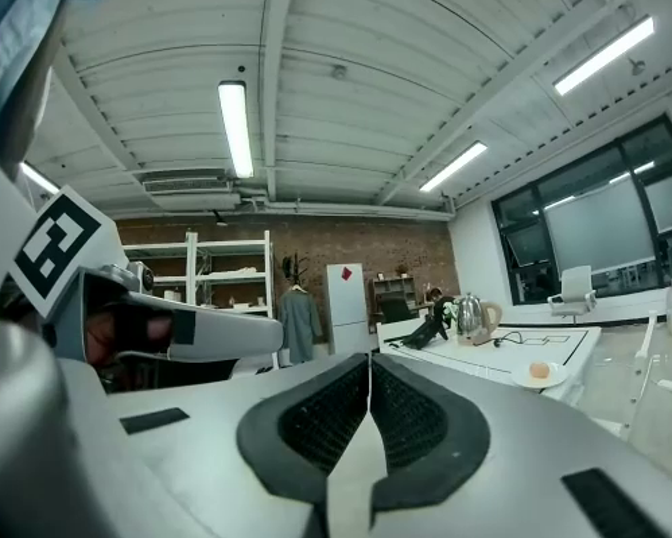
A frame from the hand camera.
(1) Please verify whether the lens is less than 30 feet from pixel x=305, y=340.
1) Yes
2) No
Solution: 1)
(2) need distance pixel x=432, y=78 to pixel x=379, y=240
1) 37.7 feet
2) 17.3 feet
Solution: 2)
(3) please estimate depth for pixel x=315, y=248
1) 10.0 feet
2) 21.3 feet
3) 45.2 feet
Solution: 2)
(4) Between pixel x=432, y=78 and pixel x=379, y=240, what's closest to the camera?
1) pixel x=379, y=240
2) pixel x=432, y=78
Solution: 2)
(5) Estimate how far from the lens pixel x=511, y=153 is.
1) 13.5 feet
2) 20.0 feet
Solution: 1)
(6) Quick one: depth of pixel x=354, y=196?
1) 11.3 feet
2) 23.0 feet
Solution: 2)
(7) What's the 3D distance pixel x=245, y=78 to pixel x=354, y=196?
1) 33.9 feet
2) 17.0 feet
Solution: 2)
